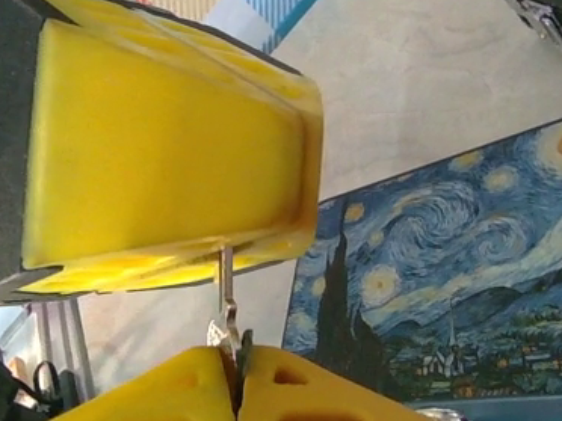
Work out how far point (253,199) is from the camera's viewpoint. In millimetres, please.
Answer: approximately 75 millimeters
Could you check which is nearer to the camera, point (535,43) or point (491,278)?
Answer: point (491,278)
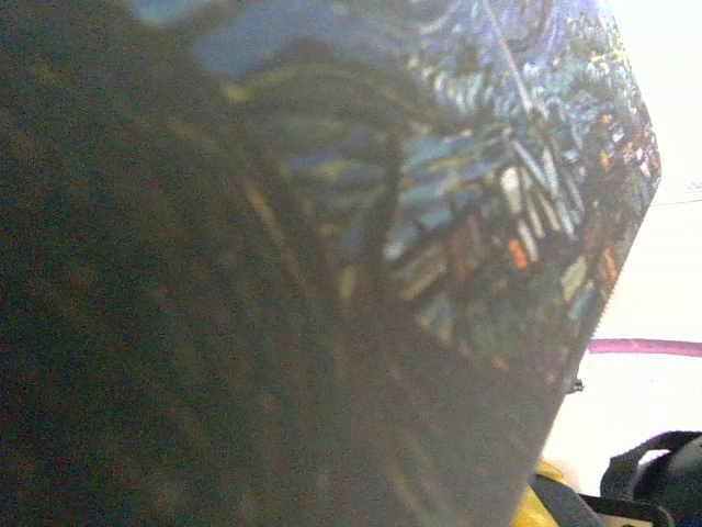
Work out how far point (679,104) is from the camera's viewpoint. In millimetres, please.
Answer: approximately 567 millimeters
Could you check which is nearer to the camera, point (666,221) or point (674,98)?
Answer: point (674,98)
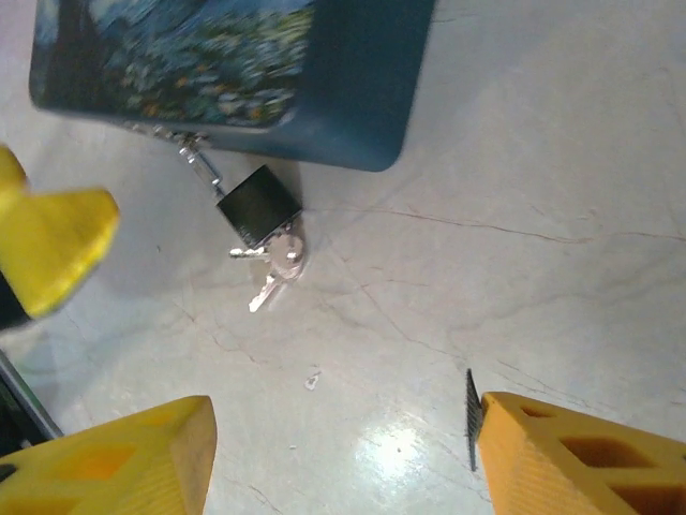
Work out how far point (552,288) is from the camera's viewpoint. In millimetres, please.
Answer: approximately 147 millimeters
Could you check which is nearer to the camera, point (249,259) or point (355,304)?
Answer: point (355,304)
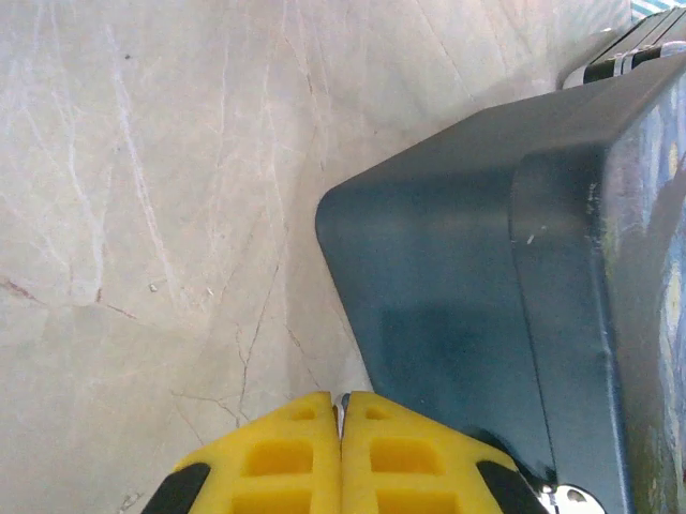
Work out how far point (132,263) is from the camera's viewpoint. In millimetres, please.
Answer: approximately 89 millimeters
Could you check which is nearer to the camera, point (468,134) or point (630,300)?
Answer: point (630,300)
